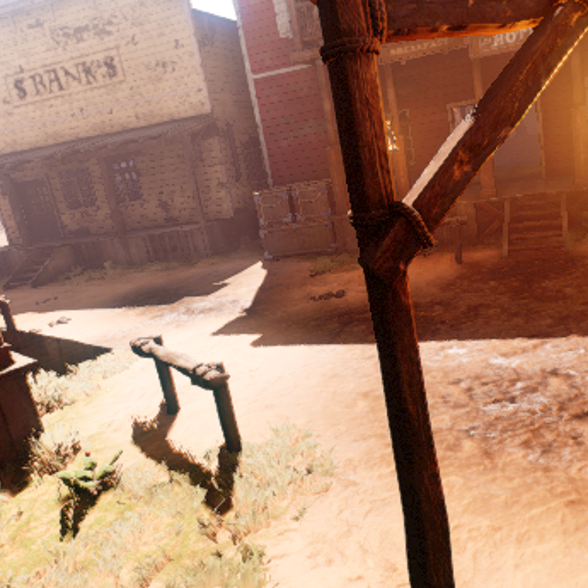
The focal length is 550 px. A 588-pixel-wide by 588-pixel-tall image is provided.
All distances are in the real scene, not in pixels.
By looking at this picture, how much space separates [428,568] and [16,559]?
330 cm

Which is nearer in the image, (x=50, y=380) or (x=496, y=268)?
(x=50, y=380)

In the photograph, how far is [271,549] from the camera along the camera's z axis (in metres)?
3.79

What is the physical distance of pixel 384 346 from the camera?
2.32 metres

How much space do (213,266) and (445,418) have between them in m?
11.4

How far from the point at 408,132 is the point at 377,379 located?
1085cm

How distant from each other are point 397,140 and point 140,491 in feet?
32.7

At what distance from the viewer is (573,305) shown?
7.04 m

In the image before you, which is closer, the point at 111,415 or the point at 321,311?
the point at 111,415

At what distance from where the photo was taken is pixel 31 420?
5997 millimetres

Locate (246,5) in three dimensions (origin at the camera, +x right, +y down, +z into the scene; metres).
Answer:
(-1.27, -8.31, 15.98)

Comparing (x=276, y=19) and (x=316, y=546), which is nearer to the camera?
(x=316, y=546)

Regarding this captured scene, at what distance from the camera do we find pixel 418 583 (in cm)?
260

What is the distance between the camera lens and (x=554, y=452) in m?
4.07

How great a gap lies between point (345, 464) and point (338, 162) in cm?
985

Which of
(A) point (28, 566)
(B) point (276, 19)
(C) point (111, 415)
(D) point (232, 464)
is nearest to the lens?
(A) point (28, 566)

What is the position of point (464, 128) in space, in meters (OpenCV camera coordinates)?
(0.68, -0.65, 2.07)

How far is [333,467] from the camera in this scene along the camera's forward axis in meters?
4.38

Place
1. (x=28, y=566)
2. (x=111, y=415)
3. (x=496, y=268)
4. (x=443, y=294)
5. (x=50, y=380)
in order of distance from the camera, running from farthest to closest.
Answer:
(x=496, y=268), (x=443, y=294), (x=50, y=380), (x=111, y=415), (x=28, y=566)

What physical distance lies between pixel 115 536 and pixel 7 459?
86.7 inches

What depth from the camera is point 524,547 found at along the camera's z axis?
3.23 meters

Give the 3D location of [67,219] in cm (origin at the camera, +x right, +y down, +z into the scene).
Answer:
(-799, -274, 2120)

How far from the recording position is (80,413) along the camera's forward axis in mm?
6998
